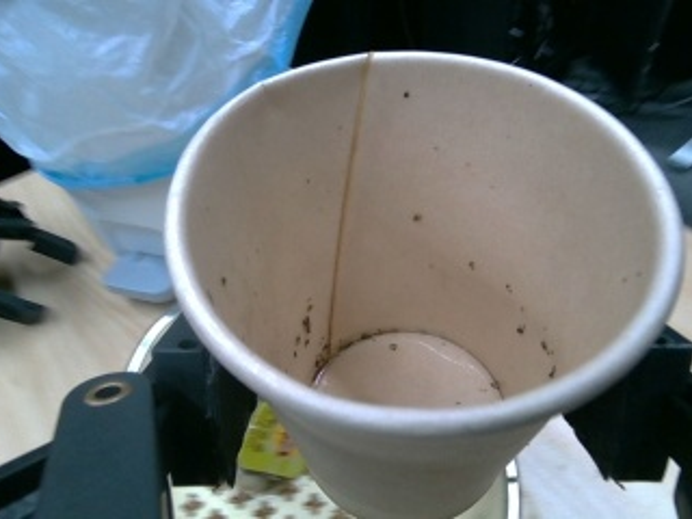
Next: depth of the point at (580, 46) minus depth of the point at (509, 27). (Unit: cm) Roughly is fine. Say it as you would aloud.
Thirty-seven centimetres
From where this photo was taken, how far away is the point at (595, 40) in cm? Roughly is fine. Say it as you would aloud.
One hundred eighty-one centimetres
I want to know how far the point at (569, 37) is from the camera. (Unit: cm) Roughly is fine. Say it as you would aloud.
One hundred ninety centimetres
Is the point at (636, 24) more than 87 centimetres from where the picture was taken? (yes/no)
Yes
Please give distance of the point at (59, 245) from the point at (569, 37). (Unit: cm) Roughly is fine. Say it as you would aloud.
Two hundred nine centimetres
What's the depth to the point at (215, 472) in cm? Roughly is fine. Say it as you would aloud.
Seven centimetres
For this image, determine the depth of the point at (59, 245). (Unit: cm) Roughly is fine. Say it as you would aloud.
Forty-three centimetres
